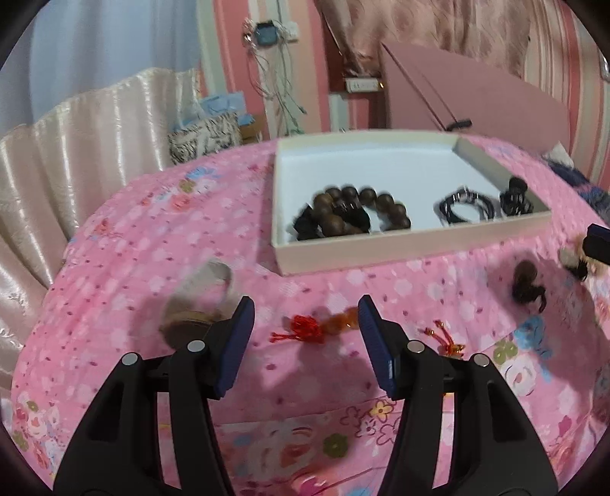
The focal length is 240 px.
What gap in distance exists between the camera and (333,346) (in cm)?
14.0

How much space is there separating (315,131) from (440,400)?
1132 millimetres

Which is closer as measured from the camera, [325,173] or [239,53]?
[325,173]

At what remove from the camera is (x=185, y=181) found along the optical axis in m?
0.30

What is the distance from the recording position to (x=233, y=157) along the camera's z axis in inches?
15.00

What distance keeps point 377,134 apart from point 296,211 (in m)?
0.21

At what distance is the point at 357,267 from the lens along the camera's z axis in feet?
0.61

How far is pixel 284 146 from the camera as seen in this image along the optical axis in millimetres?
343

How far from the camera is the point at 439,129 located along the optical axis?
899mm

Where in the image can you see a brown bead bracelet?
(332, 225)

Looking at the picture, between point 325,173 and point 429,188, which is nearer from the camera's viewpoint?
point 429,188

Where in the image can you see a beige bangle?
[202,301]

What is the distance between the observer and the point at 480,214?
0.714 ft

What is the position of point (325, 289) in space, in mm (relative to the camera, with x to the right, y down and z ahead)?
(15, 35, 174)

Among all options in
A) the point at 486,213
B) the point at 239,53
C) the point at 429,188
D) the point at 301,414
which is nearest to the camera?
the point at 301,414

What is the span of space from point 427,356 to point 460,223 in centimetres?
19.2

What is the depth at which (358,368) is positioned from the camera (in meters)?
0.13

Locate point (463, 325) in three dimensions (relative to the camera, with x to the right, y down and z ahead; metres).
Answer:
(0.113, 0.059, 0.133)

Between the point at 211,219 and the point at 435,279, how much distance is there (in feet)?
0.77

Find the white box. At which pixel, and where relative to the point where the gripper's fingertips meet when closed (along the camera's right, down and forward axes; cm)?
(412,252), offset (8.8, -2.7, 4.8)
